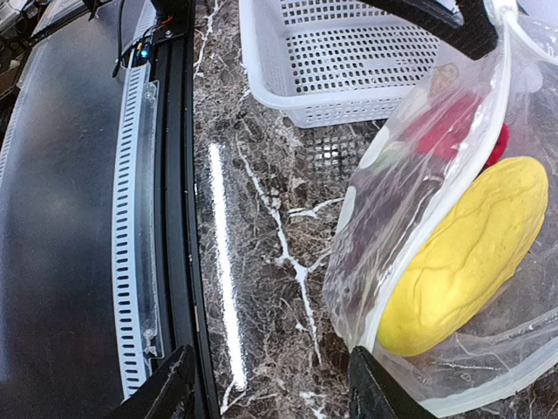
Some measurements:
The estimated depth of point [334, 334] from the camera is 28.8cm.
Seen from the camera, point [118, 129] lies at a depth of 41.2cm.
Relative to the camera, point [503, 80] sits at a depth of 7.4cm.
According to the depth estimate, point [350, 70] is 37.3cm from the camera.
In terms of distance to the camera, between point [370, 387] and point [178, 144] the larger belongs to point [178, 144].
